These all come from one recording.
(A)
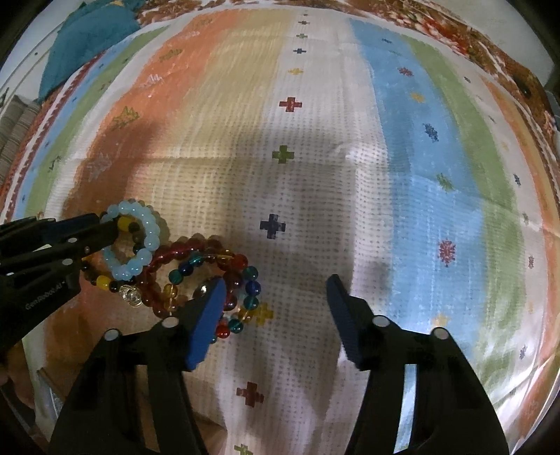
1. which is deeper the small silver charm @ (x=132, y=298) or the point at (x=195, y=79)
The point at (x=195, y=79).
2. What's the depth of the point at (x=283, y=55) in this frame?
19.7cm.
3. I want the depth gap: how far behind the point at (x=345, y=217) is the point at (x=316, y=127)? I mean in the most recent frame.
2.3cm.
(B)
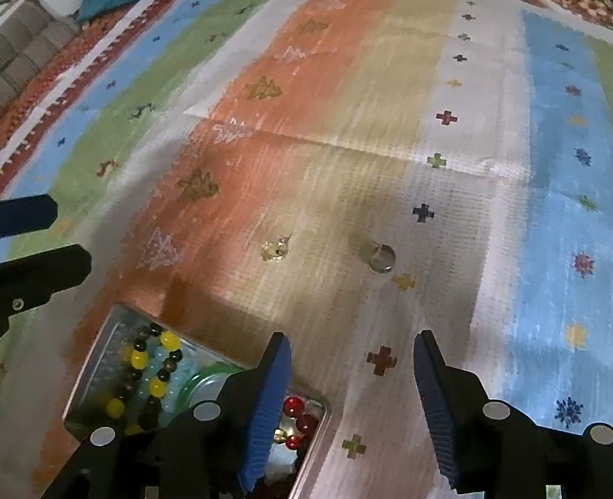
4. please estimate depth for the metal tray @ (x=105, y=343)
19.4cm.
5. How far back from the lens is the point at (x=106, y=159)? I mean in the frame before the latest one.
16.3cm.
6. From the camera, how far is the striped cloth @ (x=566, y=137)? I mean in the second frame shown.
28.0cm.
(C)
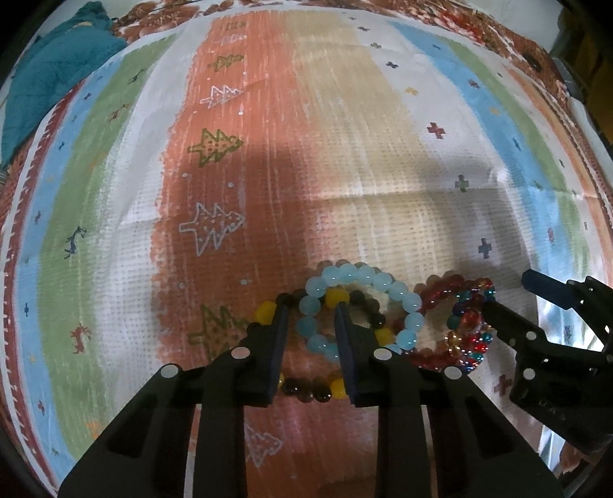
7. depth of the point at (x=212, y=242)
13.5cm.
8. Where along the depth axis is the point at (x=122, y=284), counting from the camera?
12.1cm.
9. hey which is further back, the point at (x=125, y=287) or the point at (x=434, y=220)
The point at (x=434, y=220).
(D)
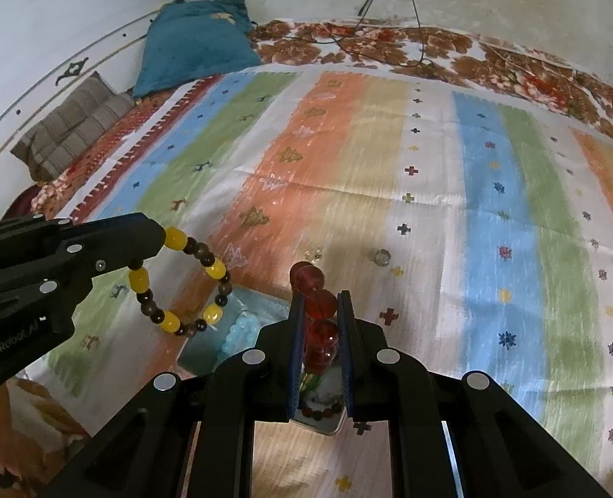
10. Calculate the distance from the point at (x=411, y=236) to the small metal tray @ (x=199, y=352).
26.9cm.
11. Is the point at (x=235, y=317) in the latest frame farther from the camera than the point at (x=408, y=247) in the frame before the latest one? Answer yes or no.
Yes.
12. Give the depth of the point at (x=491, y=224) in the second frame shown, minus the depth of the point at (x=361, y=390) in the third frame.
18.8cm.
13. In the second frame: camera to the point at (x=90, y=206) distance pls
32.4cm.
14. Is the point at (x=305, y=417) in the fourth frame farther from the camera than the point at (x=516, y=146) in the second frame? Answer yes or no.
No.
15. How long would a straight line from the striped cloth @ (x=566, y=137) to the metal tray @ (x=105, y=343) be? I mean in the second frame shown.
42.4cm.
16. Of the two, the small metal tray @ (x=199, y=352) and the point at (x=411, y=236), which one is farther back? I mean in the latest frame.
The point at (x=411, y=236).
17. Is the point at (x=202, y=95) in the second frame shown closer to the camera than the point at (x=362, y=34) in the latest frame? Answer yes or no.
Yes.
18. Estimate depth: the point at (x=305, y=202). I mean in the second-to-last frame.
14.8cm.
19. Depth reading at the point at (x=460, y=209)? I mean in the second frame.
26.1cm.
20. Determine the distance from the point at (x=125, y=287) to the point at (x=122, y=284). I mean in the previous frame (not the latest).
0.3cm.
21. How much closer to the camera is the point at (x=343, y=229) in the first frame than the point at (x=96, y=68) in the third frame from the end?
34.9cm.
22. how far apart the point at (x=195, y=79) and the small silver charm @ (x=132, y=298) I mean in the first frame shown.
23.1cm.
